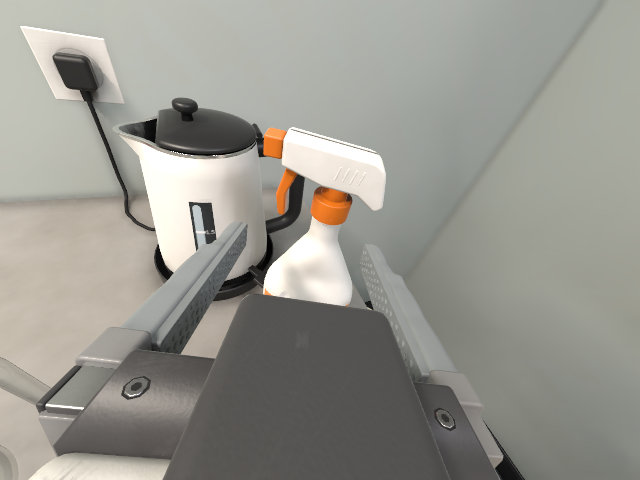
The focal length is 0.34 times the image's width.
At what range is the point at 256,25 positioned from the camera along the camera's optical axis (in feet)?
1.242

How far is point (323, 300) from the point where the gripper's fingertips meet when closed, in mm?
111

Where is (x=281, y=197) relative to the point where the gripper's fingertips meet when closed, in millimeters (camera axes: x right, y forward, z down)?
(-21, 28, -38)

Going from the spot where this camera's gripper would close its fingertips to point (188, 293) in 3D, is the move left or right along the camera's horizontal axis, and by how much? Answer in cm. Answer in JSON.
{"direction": "left", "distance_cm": 4.0}

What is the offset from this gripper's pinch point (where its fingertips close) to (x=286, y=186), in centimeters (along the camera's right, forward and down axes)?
(-1.6, 2.1, -4.5)

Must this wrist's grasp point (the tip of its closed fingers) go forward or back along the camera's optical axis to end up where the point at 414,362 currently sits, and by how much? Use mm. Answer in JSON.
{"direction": "back", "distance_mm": 85}

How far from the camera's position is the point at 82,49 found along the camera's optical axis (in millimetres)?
326

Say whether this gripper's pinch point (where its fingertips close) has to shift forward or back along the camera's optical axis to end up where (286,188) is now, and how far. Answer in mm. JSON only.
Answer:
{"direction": "forward", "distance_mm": 22}

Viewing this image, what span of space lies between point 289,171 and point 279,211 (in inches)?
1.55

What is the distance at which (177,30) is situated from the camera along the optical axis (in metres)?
0.349

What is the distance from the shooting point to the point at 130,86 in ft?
1.216

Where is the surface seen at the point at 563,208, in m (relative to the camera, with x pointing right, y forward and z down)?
(0.731, 0.719, -0.095)

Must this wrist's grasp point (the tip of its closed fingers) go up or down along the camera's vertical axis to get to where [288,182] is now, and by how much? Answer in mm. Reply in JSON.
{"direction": "up", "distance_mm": 48}

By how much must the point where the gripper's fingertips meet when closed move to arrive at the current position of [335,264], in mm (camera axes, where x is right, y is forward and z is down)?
(25, 67, 21)

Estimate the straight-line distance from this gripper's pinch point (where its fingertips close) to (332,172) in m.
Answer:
0.055

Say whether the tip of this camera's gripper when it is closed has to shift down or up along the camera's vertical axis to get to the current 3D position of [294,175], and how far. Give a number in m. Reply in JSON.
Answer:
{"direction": "up", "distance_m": 0.052}

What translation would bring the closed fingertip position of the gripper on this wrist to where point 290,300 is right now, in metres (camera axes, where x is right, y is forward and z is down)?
(0.004, -0.119, 0.009)

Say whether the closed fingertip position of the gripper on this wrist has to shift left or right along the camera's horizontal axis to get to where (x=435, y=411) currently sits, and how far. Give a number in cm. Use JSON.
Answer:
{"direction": "right", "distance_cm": 3.7}
